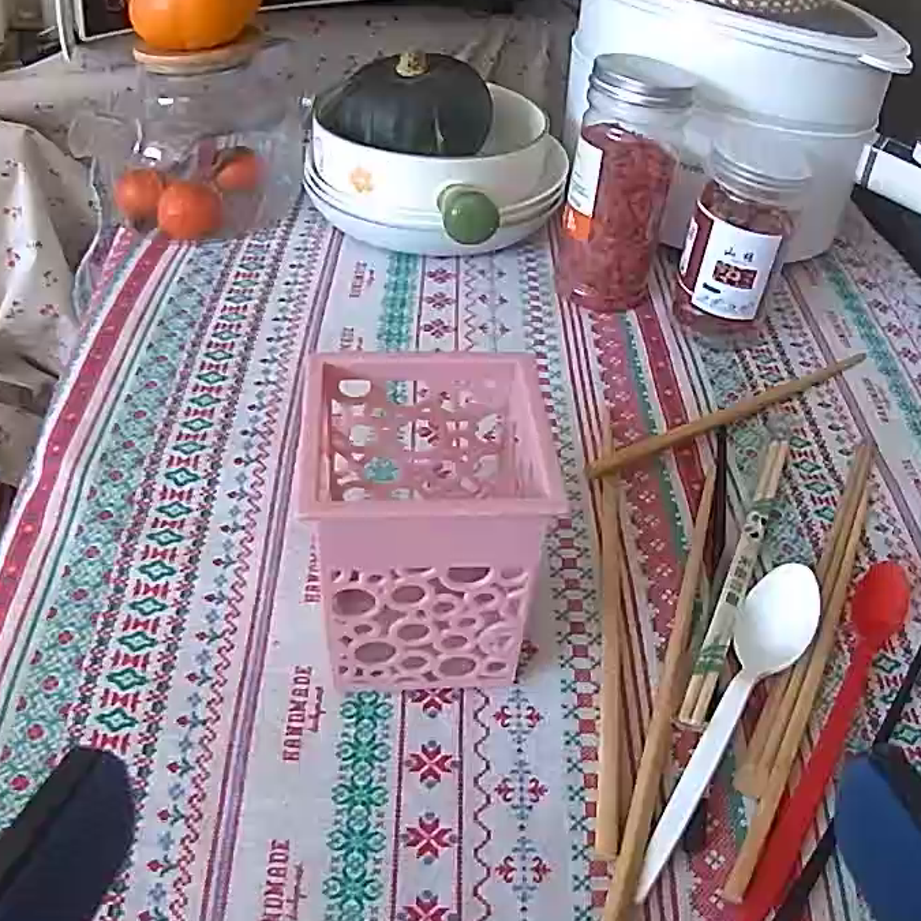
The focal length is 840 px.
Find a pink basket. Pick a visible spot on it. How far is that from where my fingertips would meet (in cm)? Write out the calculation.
Where the fingertips would meet: pixel (479, 738), depth: about 13.1 cm
Pink basket: pixel (430, 476), depth: about 29.3 cm
Ahead = object depth - fingertip depth = 29.3 - 13.1 = 16.2 cm
Right of the fingertips: about -1.7 cm
Down from the fingertips: about -5.0 cm
Distance = sqrt(ahead^2 + right^2 + down^2) = sqrt(16.2^2 + (-1.7)^2 + (-5.0)^2) = 17.0 cm
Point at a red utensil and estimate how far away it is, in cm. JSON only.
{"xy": [884, 587], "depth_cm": 34.8}
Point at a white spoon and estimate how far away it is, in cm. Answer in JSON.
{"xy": [778, 617], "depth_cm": 32.9}
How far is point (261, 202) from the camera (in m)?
0.537
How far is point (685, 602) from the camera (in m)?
0.339
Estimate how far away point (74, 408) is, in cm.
38.7
